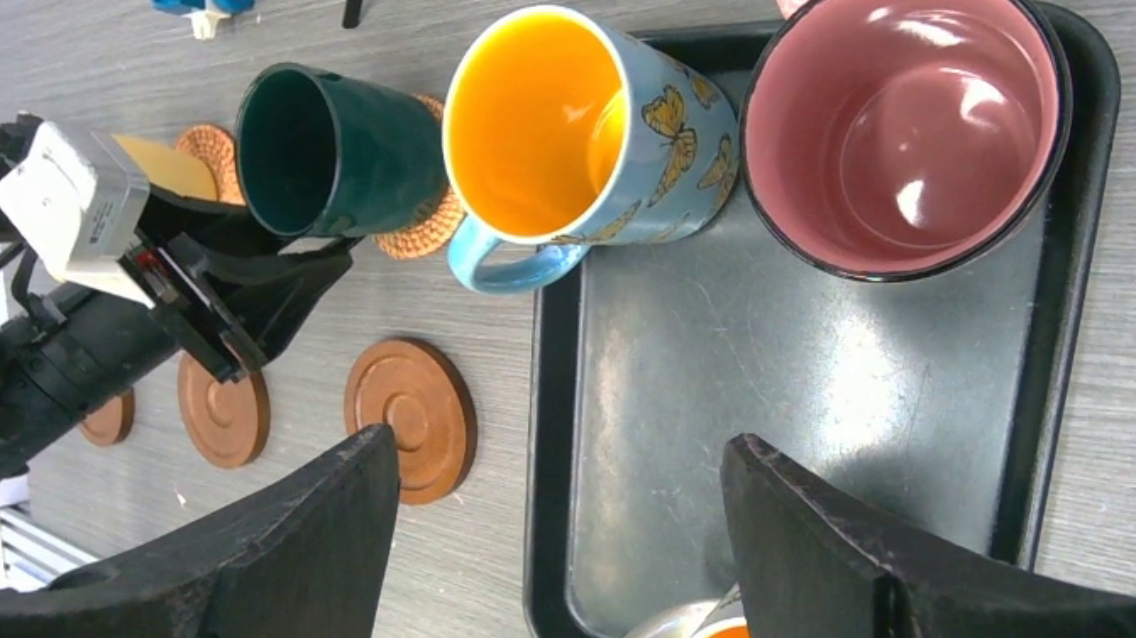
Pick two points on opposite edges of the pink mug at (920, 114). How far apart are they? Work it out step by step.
Physical size ≈ 8.6 cm
Edges: (743, 105), (1067, 123)
Size in the image = √((1067 - 743)² + (123 - 105)²) = 324 px
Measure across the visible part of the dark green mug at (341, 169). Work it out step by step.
Physical size ≈ 8.1 cm
Edges: (341, 77), (341, 236)
Size in the image = 236 - 77 = 159 px
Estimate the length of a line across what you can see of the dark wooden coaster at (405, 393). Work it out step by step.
Physical size ≈ 10.9 cm
Edges: (365, 350), (461, 479)
Size in the image = √((461 - 365)² + (479 - 350)²) = 161 px
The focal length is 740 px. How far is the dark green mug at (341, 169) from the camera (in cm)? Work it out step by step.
Depth = focal length · physical size / size in the image = 740 · 8.1 / 159 = 37.7 cm
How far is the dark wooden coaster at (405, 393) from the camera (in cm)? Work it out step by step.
Depth = focal length · physical size / size in the image = 740 · 10.9 / 161 = 50.1 cm
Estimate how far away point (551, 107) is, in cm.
31.2
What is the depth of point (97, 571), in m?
0.08
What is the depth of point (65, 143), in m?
0.28
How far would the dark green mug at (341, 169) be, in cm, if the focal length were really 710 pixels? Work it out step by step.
Depth = focal length · physical size / size in the image = 710 · 8.1 / 159 = 36.2 cm
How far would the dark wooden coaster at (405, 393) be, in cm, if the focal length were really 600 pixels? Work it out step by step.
Depth = focal length · physical size / size in the image = 600 · 10.9 / 161 = 40.6 cm
